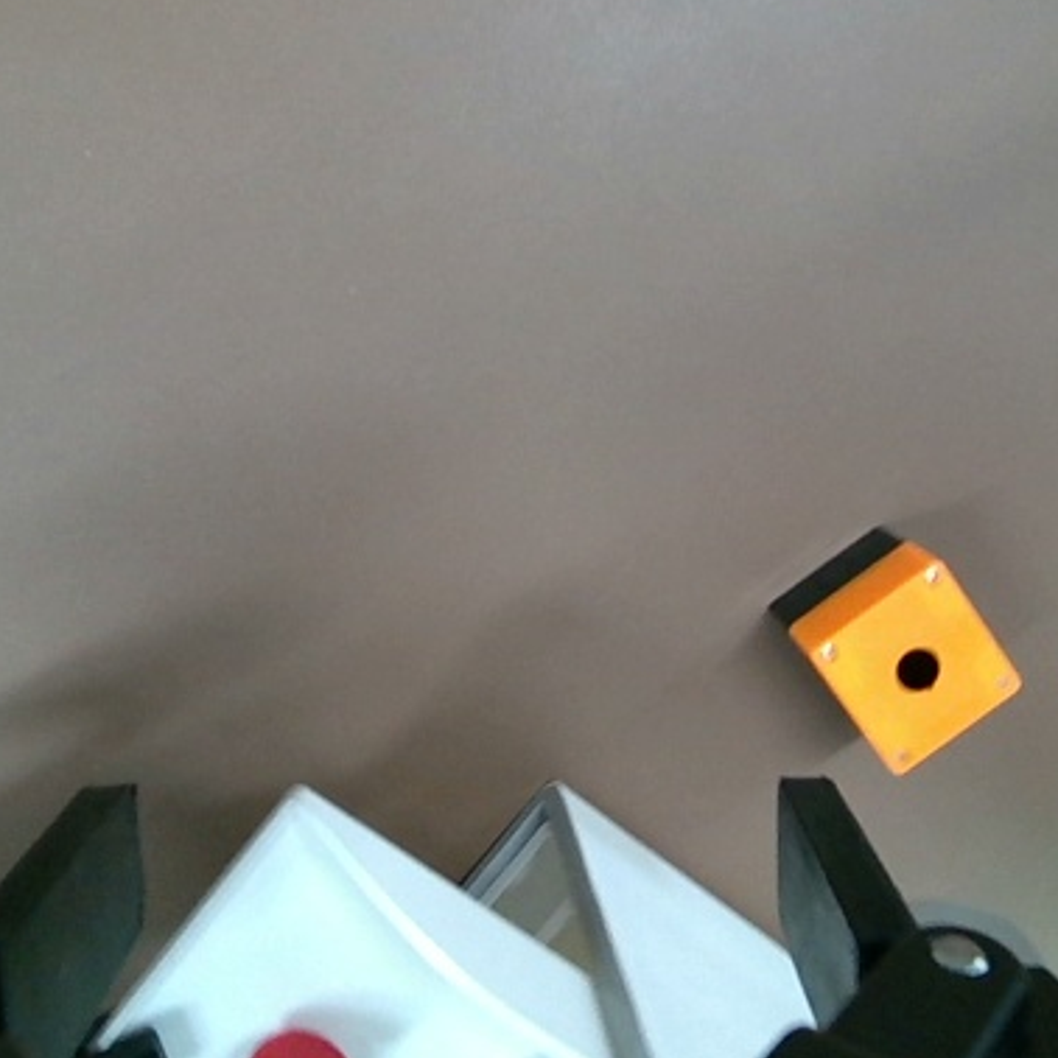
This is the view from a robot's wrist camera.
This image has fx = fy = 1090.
The similar orange-capped switch measures 3.9 inches across.
Along the camera's viewing axis, the similar orange-capped switch is 19.1 inches out.
